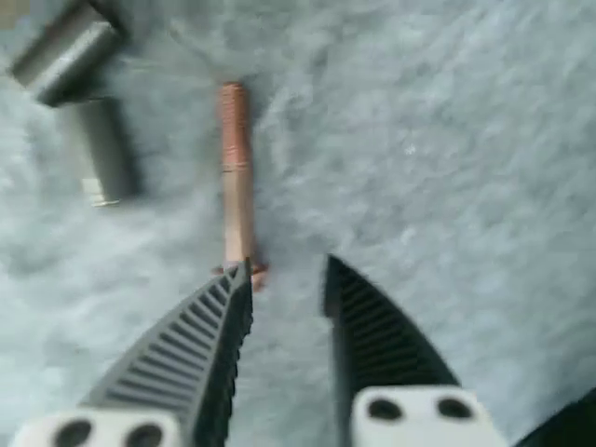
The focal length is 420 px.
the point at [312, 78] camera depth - 14 centimetres
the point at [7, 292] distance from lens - 17 centimetres
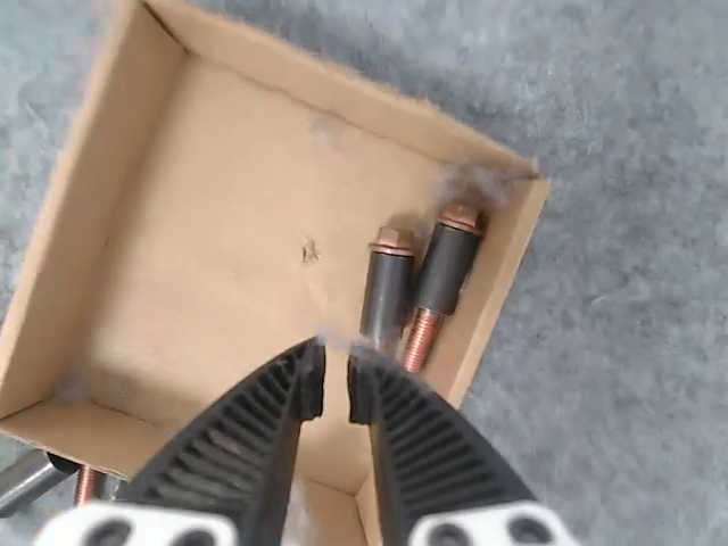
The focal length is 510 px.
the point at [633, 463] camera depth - 22 centimetres
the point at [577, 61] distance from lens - 21 centimetres
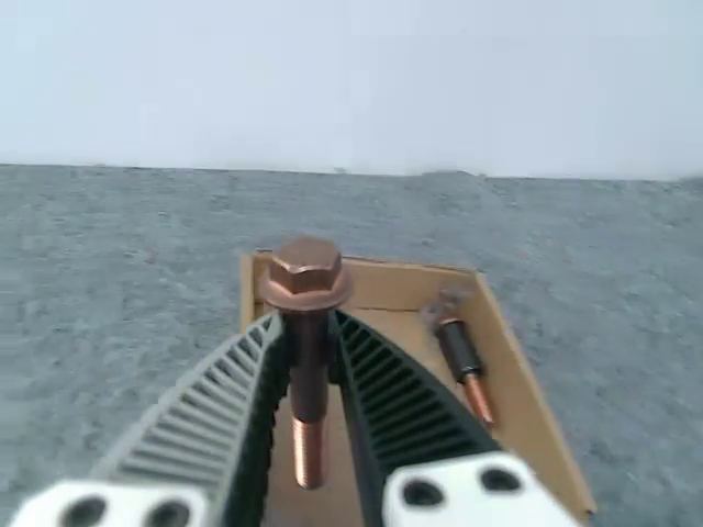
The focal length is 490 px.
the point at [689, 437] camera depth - 36 centimetres
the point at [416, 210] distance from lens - 50 centimetres
